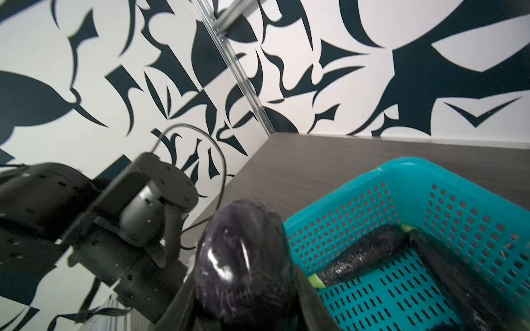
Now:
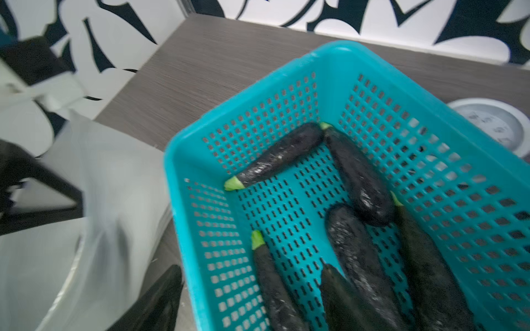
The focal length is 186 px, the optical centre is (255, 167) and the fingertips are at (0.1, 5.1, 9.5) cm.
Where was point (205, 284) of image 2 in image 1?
out of view
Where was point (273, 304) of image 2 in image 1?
out of view
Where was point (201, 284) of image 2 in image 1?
out of view
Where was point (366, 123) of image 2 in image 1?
[457, 230]
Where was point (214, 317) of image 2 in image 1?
out of view
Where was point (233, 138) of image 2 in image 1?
[312, 237]
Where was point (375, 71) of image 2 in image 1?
[448, 183]
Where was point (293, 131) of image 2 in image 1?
[372, 233]
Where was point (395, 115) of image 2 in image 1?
[487, 225]
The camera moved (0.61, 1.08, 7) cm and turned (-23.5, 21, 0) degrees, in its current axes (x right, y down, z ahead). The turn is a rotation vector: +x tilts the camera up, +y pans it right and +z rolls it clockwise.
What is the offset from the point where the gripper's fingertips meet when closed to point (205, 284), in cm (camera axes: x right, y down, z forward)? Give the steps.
Same point in image 1: out of view, so can't triangulate
Depth ≈ 15.6 cm
Right of the camera ≈ -4.2 cm
Down from the camera ≈ 9.2 cm
Offset = (right, down, depth) − fingertips = (-4.2, 9.2, 15.6) − (0.1, 5.1, 9.5) = (-4.3, 4.1, 6.1) cm
Between the fingers? no
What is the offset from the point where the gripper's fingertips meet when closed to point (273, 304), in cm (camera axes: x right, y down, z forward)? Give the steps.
Same point in image 1: out of view, so can't triangulate
Depth ≈ 19.6 cm
Right of the camera ≈ 1.9 cm
Down from the camera ≈ 13.6 cm
Offset = (right, down, depth) − fingertips = (1.9, 13.6, 19.6) − (0.1, 5.1, 9.5) = (1.8, 8.5, 10.1) cm
Between the fingers? no
